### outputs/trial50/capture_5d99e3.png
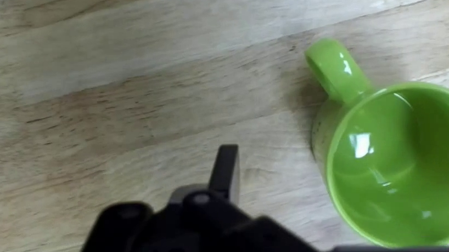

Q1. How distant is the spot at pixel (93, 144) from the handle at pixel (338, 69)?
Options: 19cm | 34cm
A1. 19cm

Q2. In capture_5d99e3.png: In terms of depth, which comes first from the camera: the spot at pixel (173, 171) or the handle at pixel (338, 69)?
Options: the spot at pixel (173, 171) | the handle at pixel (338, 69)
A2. the handle at pixel (338, 69)

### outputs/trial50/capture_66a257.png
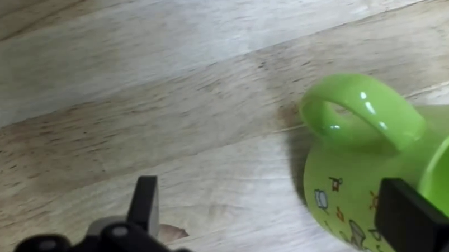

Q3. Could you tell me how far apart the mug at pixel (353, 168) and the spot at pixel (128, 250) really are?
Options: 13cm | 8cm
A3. 13cm

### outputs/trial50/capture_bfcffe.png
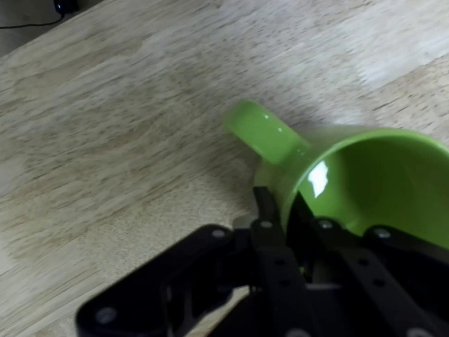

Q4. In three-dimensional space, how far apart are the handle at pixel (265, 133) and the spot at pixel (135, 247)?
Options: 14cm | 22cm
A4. 14cm

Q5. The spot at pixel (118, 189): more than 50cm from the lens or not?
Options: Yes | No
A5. No

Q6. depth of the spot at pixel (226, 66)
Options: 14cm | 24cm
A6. 24cm

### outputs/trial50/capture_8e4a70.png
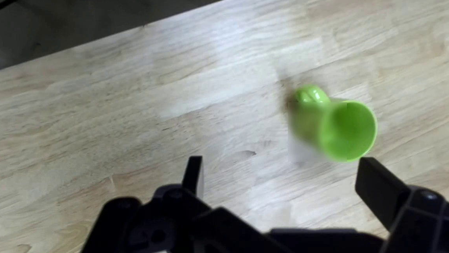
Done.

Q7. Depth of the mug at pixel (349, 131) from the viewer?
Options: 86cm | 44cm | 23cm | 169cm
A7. 44cm

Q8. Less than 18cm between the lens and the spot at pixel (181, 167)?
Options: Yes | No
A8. No

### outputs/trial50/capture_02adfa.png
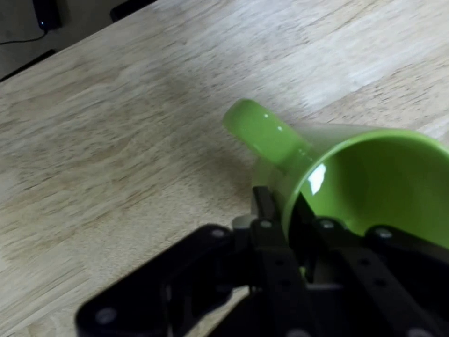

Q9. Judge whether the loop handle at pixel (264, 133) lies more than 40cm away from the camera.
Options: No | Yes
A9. No

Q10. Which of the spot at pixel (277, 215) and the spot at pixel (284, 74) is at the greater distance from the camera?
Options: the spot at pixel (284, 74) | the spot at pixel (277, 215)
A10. the spot at pixel (284, 74)

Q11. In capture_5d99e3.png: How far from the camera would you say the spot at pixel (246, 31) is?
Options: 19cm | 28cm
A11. 28cm

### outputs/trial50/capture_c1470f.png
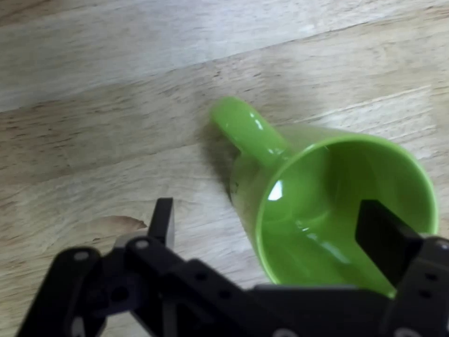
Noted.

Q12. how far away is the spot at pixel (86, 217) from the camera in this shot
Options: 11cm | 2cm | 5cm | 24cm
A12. 24cm

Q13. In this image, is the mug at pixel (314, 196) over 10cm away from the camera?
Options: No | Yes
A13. Yes

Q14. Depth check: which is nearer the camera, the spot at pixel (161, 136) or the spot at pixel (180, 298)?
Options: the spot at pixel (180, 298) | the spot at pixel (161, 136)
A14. the spot at pixel (180, 298)

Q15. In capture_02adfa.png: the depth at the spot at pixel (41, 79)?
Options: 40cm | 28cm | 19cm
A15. 28cm

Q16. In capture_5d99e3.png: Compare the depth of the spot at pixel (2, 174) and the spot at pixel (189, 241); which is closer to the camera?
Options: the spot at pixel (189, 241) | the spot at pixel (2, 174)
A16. the spot at pixel (189, 241)

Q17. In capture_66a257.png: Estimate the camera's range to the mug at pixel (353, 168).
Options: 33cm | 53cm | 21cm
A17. 21cm

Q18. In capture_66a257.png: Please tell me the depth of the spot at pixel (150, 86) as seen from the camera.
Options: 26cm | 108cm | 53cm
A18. 26cm

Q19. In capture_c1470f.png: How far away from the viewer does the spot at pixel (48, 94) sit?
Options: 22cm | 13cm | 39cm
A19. 22cm

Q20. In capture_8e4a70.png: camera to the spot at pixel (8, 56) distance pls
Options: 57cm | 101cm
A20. 101cm

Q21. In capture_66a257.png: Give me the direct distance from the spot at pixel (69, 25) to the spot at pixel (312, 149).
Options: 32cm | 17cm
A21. 17cm

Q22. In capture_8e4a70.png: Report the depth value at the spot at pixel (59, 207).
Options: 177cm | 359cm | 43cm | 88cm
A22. 43cm

